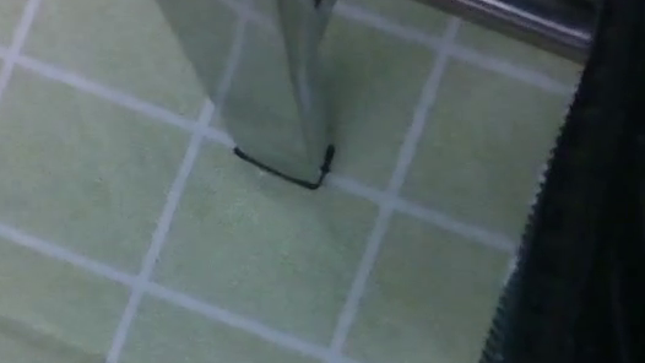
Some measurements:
### What is the distance between the point at (469, 226) and the point at (435, 195), measured point to point, in mm?
11 mm

### What's the z-distance of the point at (469, 226) from the camera?
A) 264 mm B) 506 mm
A

### What's the distance from my viewpoint to the point at (184, 137)?
A) 267 mm B) 136 mm
A

### How far back from the lens is the point at (404, 255)?
A) 263 mm B) 86 mm C) 150 mm D) 459 mm
A

### I'd like the distance from the camera to the point at (74, 64).
A) 161 mm B) 451 mm C) 270 mm
C

### Distance of the point at (435, 195) from the lens?
A) 265 mm B) 874 mm C) 482 mm D) 146 mm
A

### How far away from the viewer does the point at (240, 252) sit?
A) 409 mm B) 639 mm C) 999 mm D) 262 mm
D

